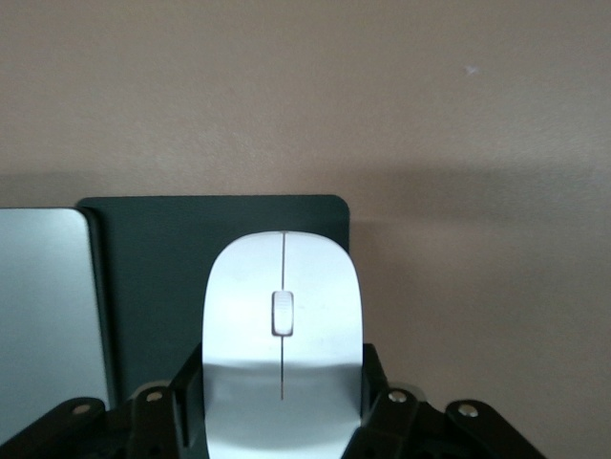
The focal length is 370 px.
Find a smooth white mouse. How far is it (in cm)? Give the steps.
Pixel: (283, 335)
Edge pixels: (202, 345), (362, 345)
Apparent size = 362 − 202 = 160 px
Physical size ≈ 5.7 cm
Depth = focal length × physical size ÷ apparent size = 370 × 5.7 ÷ 160 = 13.2 cm
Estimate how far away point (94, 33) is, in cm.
20.1
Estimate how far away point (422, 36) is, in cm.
19.1
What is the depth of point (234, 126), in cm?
20.4
